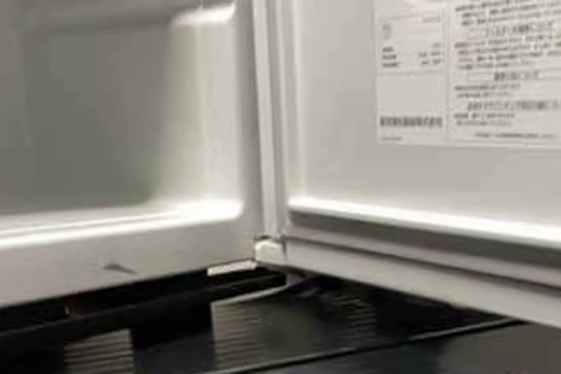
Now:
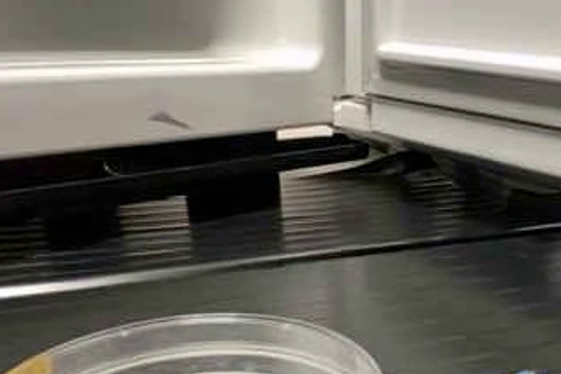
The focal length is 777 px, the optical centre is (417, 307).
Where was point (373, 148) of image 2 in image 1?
[290, 275]
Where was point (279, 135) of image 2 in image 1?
[210, 272]
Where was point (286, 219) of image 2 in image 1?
[217, 341]
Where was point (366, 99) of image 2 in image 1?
[281, 240]
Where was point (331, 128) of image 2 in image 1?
[254, 263]
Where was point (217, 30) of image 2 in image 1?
[154, 190]
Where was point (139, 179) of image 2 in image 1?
[94, 318]
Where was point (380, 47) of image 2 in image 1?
[289, 201]
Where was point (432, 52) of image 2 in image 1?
[330, 206]
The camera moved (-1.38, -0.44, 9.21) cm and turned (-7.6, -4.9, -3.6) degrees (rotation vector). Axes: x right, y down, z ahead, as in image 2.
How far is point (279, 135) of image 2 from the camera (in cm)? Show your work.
Match in image 1: (210, 272)
Lens distortion: small
With the camera's turn undone = (210, 272) rotated by (7.6, 4.9, 3.6) degrees = (283, 158)
Disparity in y = 158 - 135 = 23 px
Pixels from centre = 158 - 307 = -149 px
Depth = (focal length × move down - pixels from centre × move ahead) / disparity = (777 × (-0.44) - (-149) × 9.21) / 23 = (-341.88 - (-1372.29)) / 23 = 1030.41 / 23 = 44.8 cm
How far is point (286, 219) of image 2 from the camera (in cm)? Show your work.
Match in image 1: (217, 341)
Lens distortion: small
With the camera's turn undone = (217, 341) rotated by (7.6, 4.9, 3.6) degrees = (287, 228)
Disparity in y = 228 - 219 = 9 px, too small to triangulate
Depth by eye ≈ 39.9 cm
